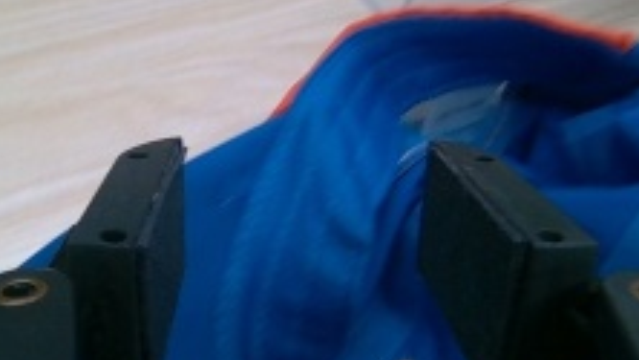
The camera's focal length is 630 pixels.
I want to know how far the surface at (364, 277) is from the camera. Measure in cm. A rough figure will do. 15
How much distance separates the camera from the surface at (562, 122) in cm? A rough figure will do. 20
So how far away from us is the surface at (24, 295) in this picture in cm? A rough figure will do. 7
Could you figure out which of the surface at (214, 99) and the surface at (487, 205) is farther away? surface at (214, 99)
Which is farther away in this picture, the surface at (30, 298) or the surface at (508, 53)? surface at (508, 53)
how far is it the surface at (24, 295) to the surface at (214, 99)
Measure in cm. A rough figure will do. 15
If you stretched a string from the surface at (487, 205) straight to the surface at (364, 277), how long would it be in cm? A rough figure will do. 6
